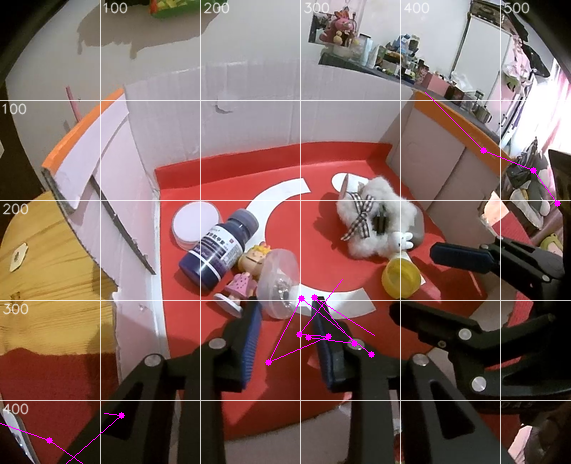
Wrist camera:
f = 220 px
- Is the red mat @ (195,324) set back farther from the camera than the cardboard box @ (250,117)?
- Nope
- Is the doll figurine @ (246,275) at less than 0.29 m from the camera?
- Yep
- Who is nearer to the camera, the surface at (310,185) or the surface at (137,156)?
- The surface at (137,156)
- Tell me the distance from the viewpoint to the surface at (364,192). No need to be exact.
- 0.15 m
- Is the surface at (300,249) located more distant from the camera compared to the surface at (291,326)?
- Yep
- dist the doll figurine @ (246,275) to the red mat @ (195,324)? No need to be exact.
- 0.05 m
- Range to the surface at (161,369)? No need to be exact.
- 0.06 m
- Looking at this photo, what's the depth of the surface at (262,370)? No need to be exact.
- 0.11 m
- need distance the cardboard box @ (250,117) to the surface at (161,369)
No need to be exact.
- 0.18 m
